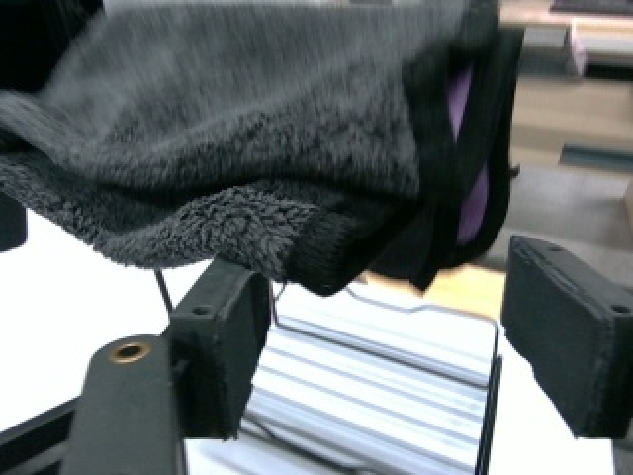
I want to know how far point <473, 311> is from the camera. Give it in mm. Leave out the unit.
415
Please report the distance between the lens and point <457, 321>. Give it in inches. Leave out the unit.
15.7
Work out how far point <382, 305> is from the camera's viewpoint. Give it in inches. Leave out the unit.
16.7
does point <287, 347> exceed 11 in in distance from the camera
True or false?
true
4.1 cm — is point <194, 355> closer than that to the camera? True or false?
false
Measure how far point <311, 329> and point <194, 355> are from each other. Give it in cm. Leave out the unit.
33.6
